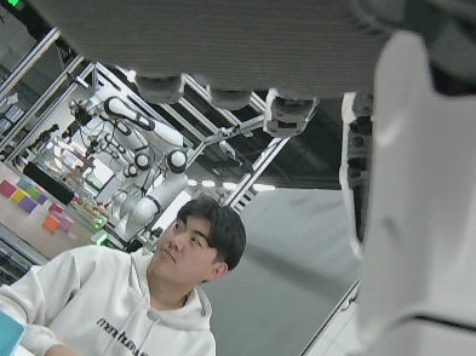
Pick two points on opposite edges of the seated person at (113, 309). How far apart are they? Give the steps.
Physical span ≈ 52.3 cm
Edges: (5, 285), (211, 332)
Span in the image = √((211 - 5)² + (332 - 285)²) = 211 px
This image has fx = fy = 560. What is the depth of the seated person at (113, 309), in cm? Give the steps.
Distance = focal length · physical span / span in the image = 560 · 52.3 / 211 = 138.8 cm
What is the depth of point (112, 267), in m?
1.413
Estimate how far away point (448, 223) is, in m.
0.074
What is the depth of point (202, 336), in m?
1.473
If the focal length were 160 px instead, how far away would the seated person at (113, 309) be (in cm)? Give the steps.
Distance = focal length · physical span / span in the image = 160 · 52.3 / 211 = 39.7 cm
